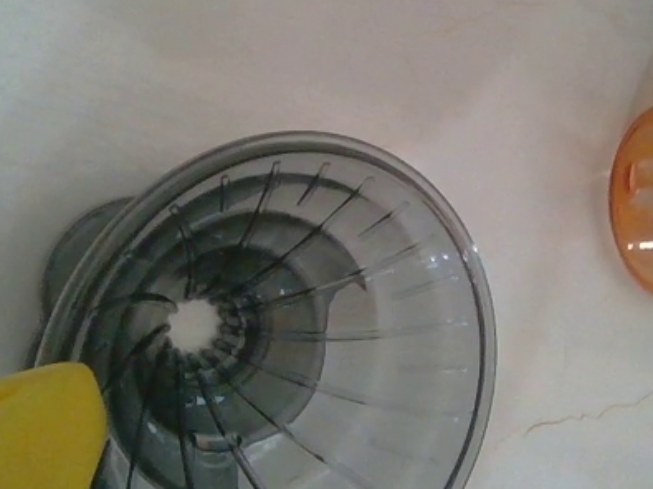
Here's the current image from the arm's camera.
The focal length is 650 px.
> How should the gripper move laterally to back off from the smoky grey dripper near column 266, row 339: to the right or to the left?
right
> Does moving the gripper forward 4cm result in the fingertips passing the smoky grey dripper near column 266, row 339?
no
